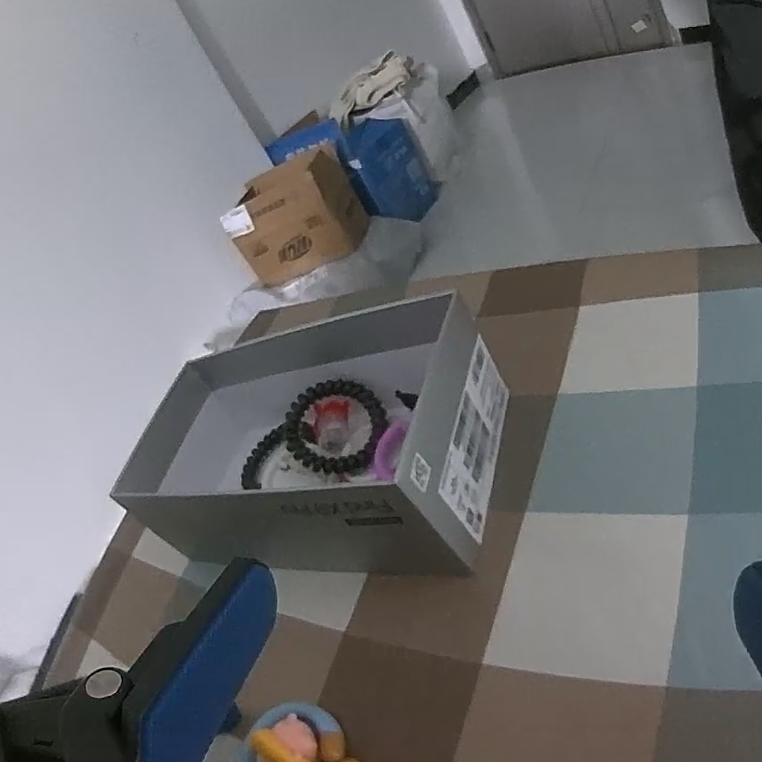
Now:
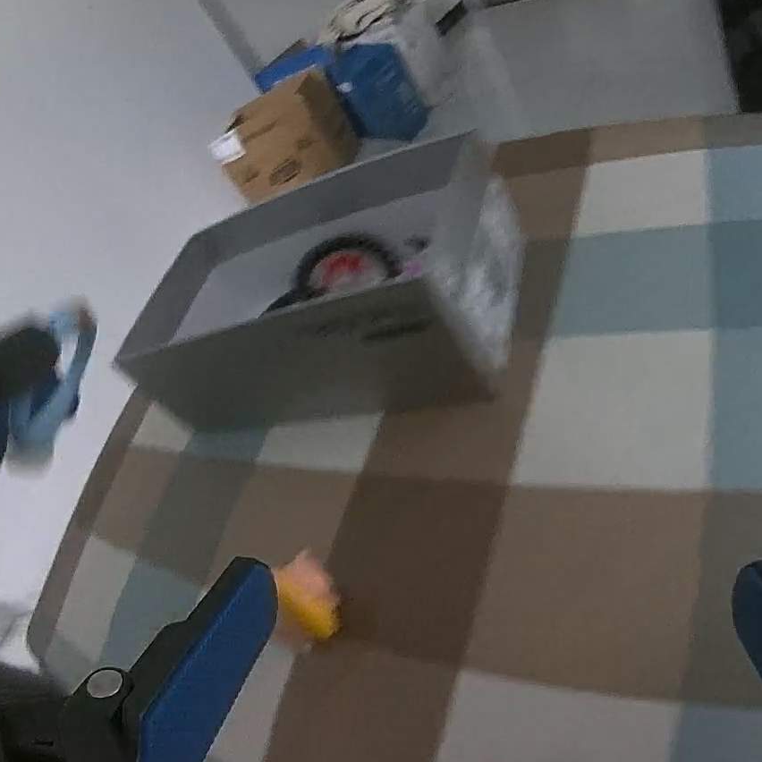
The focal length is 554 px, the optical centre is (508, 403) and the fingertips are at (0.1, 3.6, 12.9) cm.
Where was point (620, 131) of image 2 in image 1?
[614, 265]
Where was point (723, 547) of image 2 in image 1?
[678, 742]
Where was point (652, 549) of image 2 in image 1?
[610, 739]
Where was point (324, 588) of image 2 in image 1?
[308, 748]
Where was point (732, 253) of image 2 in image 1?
[718, 423]
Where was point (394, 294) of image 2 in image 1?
[372, 493]
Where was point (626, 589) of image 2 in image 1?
out of view
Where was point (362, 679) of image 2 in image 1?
out of view
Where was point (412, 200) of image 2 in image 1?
[402, 353]
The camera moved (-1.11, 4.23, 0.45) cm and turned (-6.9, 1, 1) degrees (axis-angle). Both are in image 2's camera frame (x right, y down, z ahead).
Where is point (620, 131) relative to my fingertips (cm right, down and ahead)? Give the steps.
Match in image 1: (614, 265)
Lens distortion: too large to triangulate
Depth by eye ≈ 29.0 cm
Right of the camera ≈ 6.5 cm
Down from the camera ≈ -15.8 cm
From the fingertips = (right, down, depth) - fingertips = (6.5, -15.8, 29.0) - (0.1, 3.6, 12.9) = (6.4, -19.4, 16.1) cm
Between the fingers? no
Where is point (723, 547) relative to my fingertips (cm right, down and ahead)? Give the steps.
Match in image 1: (678, 742)
Lens distortion: too large to triangulate
Depth by eye ≈ 14.5 cm
Right of the camera ≈ 6.1 cm
Down from the camera ≈ 4.1 cm
From the fingertips = (right, down, depth) - fingertips = (6.1, 4.1, 14.5) - (0.1, 3.6, 12.9) = (6.0, 0.5, 1.6) cm
Between the fingers? no
